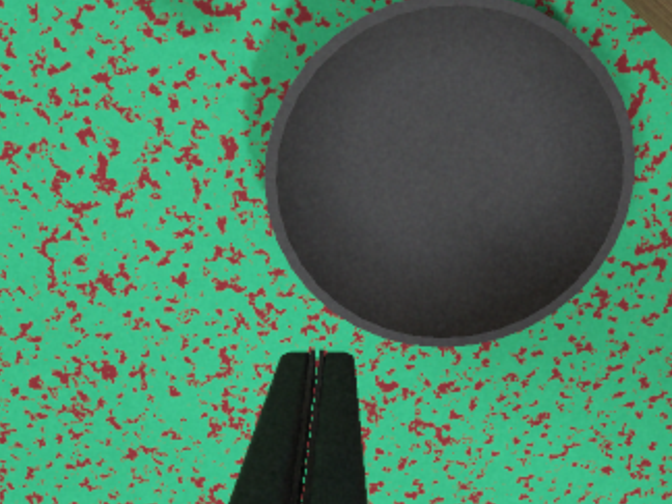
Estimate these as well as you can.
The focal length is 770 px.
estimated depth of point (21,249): 23 cm.
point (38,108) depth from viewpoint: 21 cm.
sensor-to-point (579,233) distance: 21 cm.
